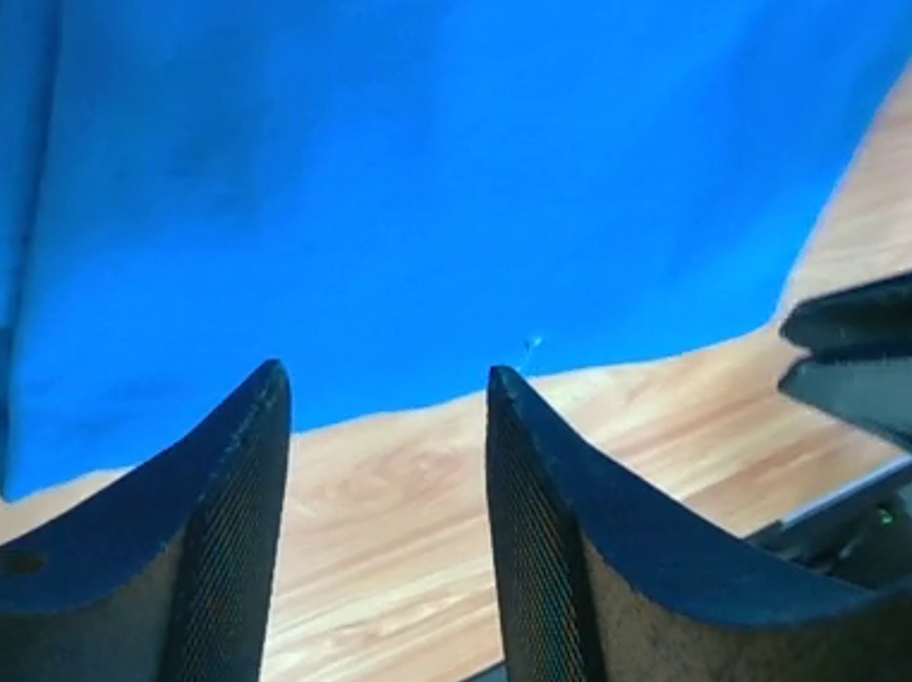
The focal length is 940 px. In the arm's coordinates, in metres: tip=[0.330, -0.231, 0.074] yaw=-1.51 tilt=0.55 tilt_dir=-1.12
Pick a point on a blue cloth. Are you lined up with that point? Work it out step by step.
Blue cloth: at (393, 34)
Where the gripper would land: (281, 251)
Error right in the image ≈ 0.023 m
Error up in the image ≈ 0.040 m
Image right, in the arm's axes = (cos(yaw), sin(yaw)) = (cos(-1.51), sin(-1.51)) = (0.061, -0.998)
Image up, in the arm's axes = (-sin(yaw), cos(yaw)) = (0.998, 0.061)
Move = error right × image right + error up × image up = 0.023 × (0.061, -0.998) + 0.040 × (0.998, 0.061) = (0.041, -0.021) m
New position = tip + move = (0.330, -0.231) + (0.041, -0.021) = (0.371, -0.252) m
Distance to move = √(0.041² + (-0.021)²) = 0.046 m
Lined up (within 0.02 m)? 0.046 ≥ 0.02, so no
